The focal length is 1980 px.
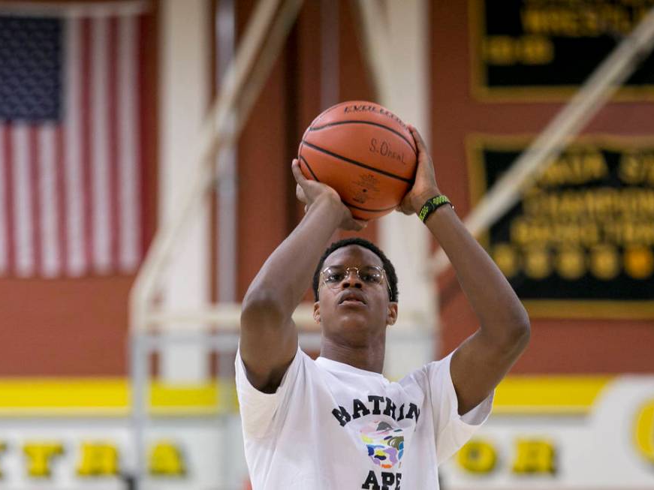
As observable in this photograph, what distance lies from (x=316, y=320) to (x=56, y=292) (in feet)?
31.8

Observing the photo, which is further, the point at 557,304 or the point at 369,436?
the point at 557,304

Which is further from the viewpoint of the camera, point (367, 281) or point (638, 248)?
point (638, 248)

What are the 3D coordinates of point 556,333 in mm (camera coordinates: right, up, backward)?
(1633, -630, -14086)

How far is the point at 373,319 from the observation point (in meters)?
4.75

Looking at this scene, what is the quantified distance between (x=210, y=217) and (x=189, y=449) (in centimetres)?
170

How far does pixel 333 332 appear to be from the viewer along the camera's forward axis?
4.77 metres

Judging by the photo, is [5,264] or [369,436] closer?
[369,436]

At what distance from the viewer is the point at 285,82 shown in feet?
47.8

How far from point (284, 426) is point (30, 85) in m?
10.4

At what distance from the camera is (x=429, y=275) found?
479 inches

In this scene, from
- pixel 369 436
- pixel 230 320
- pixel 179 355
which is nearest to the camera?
pixel 369 436

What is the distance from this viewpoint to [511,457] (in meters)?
14.0

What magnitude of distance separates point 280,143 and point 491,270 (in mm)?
9946

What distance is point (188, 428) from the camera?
1432 cm

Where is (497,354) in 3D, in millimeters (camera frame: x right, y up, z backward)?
(397, -256, -4621)

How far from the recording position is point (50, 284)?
1451 centimetres

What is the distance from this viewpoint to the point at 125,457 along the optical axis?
14188 millimetres

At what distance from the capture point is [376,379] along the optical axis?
4.72 m

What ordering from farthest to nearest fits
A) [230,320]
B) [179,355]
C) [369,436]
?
[179,355]
[230,320]
[369,436]

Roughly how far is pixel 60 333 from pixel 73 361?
0.22 m

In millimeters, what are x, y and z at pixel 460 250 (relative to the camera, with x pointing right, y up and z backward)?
(312, -12, -4625)

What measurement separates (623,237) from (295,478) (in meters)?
10.0
